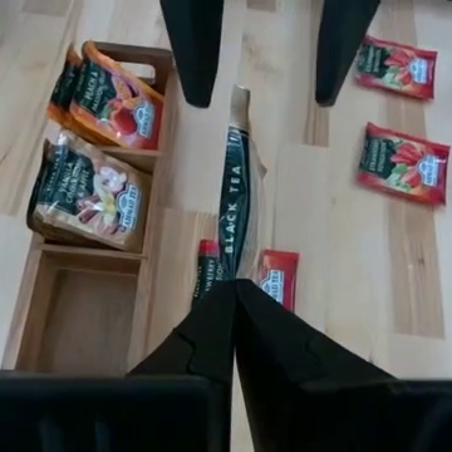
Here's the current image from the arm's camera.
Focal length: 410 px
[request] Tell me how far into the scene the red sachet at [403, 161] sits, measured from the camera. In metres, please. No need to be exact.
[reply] About 0.35 m.
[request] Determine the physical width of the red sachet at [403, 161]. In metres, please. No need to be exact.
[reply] About 0.07 m.
